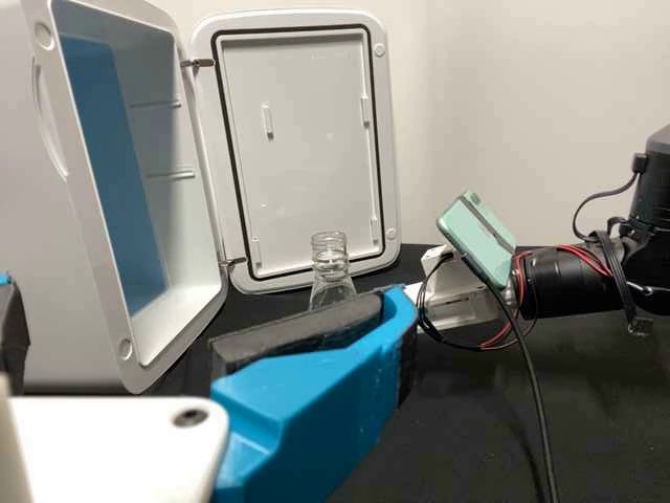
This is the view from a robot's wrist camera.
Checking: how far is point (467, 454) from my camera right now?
34.6 centimetres
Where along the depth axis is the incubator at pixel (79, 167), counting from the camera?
38.2 centimetres
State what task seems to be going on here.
A robot seems to be moving a clear glass vessel into or out of the open white cabinet.
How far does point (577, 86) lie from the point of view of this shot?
69.7 centimetres
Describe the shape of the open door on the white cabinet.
The door is a rectangular panel with rounded corners.
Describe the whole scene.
A white box-like cabinet with a blue-tinted interior stands with its door open on a black surface, against a plain pale wall. A clear glass vessel is visible behind a blue and black gripper finger in the foreground. On the right is a black robot arm with cables and a pale green device mounted near its end.
